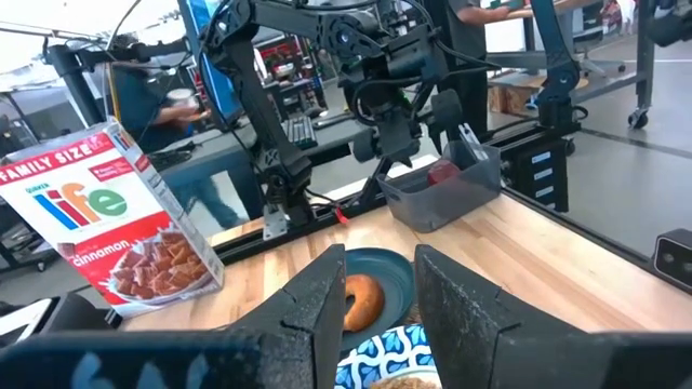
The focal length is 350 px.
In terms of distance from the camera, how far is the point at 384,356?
1.149 ft

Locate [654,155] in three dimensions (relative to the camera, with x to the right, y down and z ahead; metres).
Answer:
(2.003, -0.282, 2.269)

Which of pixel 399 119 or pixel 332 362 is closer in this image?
pixel 332 362

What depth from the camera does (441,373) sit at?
83 millimetres

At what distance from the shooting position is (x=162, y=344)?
1.38 inches

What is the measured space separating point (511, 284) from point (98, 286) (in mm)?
648

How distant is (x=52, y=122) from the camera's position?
13.483 feet

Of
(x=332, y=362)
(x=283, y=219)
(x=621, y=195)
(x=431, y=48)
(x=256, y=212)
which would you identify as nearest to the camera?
(x=332, y=362)

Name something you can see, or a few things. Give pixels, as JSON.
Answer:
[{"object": "clear plastic bin", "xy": [443, 195]}]

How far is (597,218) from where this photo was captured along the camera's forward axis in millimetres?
1895

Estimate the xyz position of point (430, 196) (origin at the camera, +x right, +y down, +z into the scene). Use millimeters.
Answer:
(132, -3, 564)

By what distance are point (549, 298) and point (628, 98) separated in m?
3.745

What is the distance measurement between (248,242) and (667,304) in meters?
0.669

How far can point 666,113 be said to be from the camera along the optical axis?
2.708 metres

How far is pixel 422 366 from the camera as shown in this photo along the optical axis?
0.348 meters

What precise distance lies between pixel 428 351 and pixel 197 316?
40.7 cm

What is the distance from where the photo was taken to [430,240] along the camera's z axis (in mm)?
578

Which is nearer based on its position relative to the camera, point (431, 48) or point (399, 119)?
point (431, 48)
